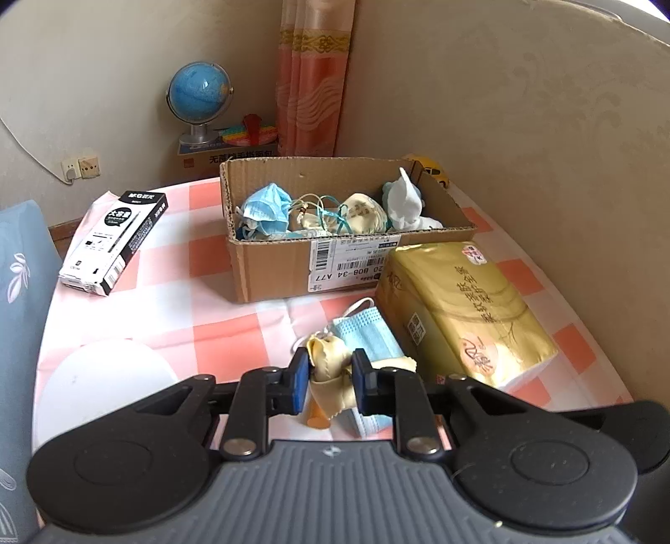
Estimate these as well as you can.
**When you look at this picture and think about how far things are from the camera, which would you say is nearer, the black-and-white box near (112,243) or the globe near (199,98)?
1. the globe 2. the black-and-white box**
2

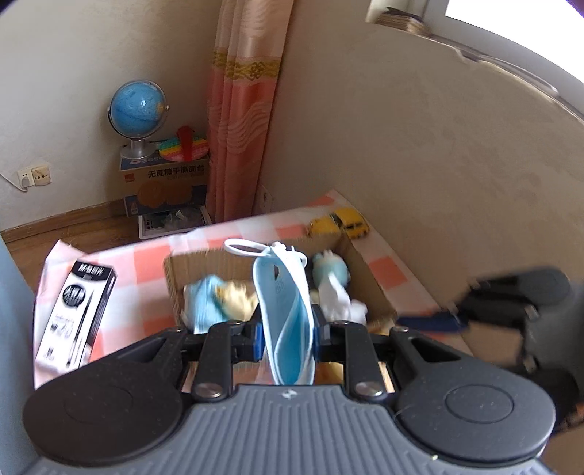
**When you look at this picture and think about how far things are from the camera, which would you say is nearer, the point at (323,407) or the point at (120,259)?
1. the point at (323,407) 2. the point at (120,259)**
1

